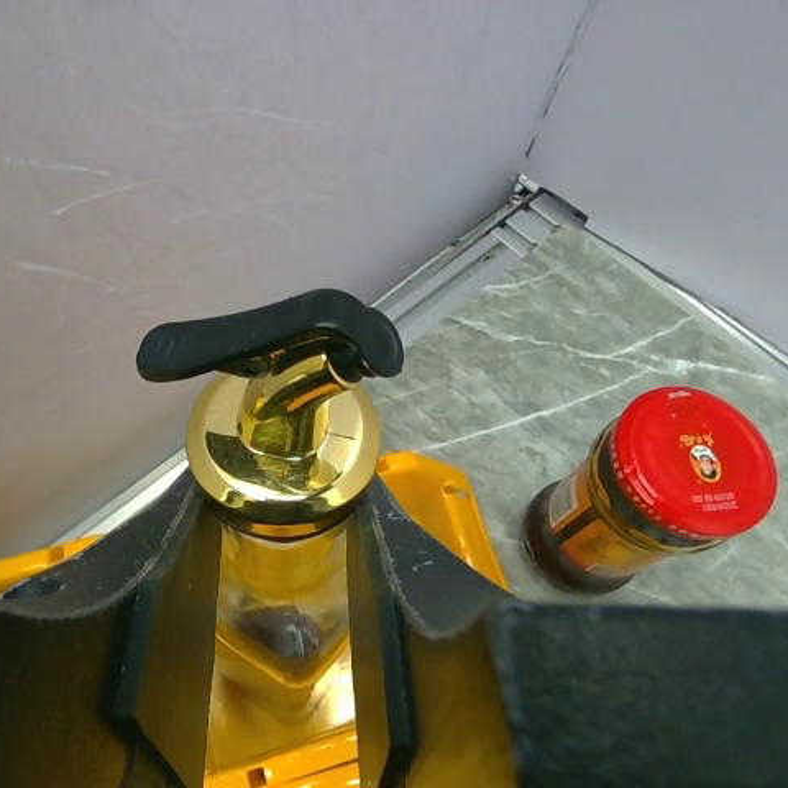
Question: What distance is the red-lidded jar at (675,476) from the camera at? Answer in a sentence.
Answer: From the viewpoint of this photo, the red-lidded jar at (675,476) is 256 mm away.

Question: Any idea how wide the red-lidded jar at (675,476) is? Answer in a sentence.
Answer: The red-lidded jar at (675,476) measures 62 mm across.

